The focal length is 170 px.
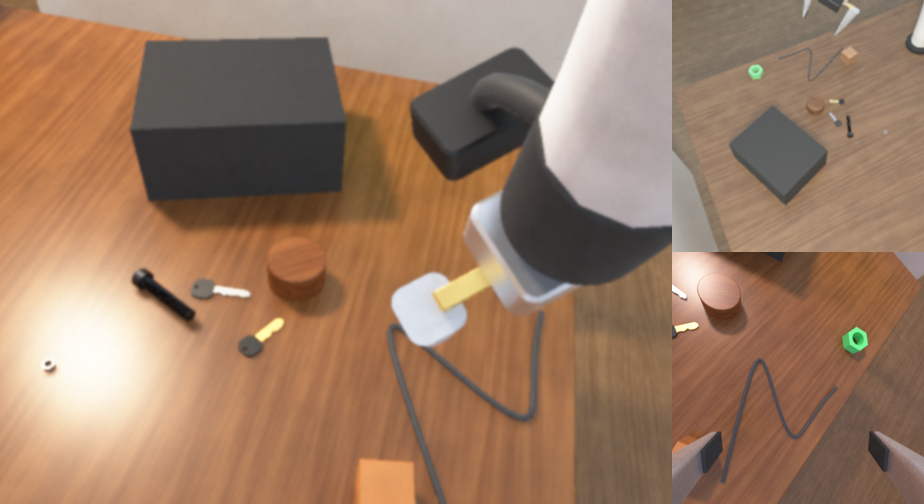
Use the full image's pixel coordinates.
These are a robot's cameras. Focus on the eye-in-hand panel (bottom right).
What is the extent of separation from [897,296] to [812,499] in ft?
3.221

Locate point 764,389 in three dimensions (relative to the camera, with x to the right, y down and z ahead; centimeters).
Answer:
(-5.2, 1.8, 26.3)

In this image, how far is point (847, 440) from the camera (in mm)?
999

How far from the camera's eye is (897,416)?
1.138m

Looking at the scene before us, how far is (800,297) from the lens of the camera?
0.305m

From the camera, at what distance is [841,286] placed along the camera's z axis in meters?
0.337

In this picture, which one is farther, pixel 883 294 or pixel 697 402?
pixel 883 294

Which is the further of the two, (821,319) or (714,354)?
(821,319)

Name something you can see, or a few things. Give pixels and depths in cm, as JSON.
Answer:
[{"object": "cylinder", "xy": [719, 296], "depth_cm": 23.3}, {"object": "nut", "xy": [859, 338], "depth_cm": 32.1}, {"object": "key", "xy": [674, 330], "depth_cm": 23.5}]

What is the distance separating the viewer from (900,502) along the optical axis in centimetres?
105.0

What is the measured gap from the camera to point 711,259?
0.267 meters

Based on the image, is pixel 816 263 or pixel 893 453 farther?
pixel 816 263

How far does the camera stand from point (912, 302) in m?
1.342

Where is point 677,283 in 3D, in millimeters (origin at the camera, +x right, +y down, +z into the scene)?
(-174, -137, 248)

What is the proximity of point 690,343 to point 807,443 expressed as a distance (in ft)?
0.755

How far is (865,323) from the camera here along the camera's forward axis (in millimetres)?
342

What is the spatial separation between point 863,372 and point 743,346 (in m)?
0.220

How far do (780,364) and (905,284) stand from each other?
0.362 metres
